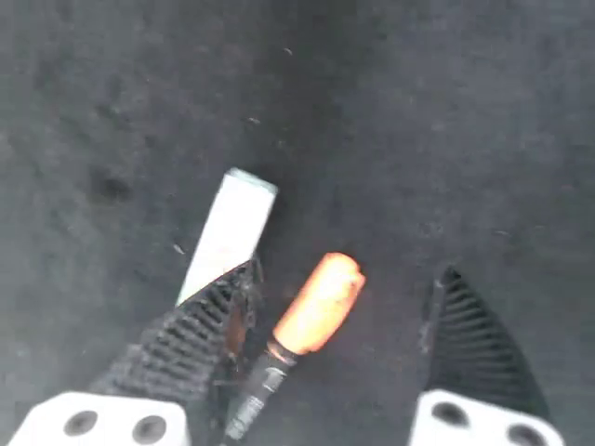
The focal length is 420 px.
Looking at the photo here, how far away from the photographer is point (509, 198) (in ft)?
0.500

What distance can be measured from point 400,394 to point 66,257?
0.153 metres

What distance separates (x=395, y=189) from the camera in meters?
0.157

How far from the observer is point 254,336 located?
17.8cm

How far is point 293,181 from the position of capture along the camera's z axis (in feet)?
0.525

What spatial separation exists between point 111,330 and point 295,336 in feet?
0.277

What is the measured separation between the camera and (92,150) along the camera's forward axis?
165 millimetres

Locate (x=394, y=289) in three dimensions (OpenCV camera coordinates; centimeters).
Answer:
(4.0, 2.7, 16.7)

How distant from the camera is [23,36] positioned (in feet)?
0.509

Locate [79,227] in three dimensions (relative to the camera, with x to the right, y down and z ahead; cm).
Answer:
(-8.8, 0.3, 17.4)

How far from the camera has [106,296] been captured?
0.597 feet

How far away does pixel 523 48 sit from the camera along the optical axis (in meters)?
0.140

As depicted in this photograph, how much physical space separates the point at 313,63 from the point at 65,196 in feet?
0.367

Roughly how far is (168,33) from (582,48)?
0.460ft

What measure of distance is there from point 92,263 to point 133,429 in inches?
4.83

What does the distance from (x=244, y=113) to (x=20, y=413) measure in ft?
0.611

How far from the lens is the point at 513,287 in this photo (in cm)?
16.1

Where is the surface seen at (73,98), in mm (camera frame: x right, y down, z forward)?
(-83, -46, 160)
